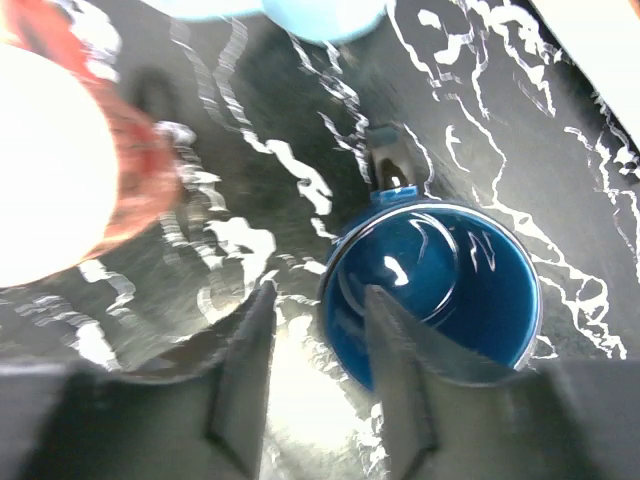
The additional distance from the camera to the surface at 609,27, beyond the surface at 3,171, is 5.7 cm.
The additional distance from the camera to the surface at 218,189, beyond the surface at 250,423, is 13.3 cm.
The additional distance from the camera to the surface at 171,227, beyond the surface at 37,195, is 10.4 cm.
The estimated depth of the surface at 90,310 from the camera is 24.8 cm.
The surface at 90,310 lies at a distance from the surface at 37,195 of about 13.8 cm.
